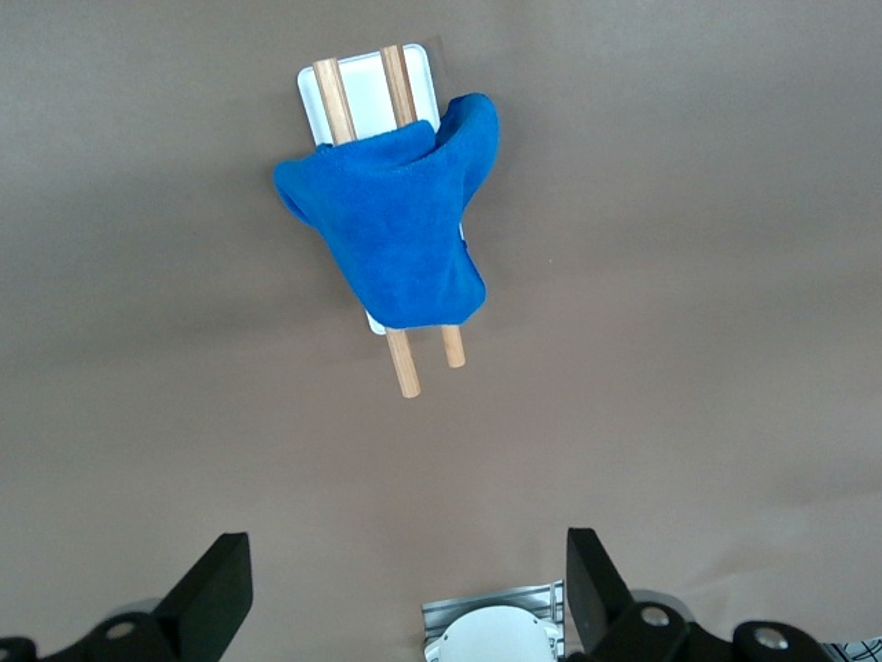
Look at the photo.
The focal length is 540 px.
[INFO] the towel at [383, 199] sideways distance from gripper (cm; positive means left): +2.8
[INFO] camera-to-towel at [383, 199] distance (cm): 33.3
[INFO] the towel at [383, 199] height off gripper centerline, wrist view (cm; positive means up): +13.3
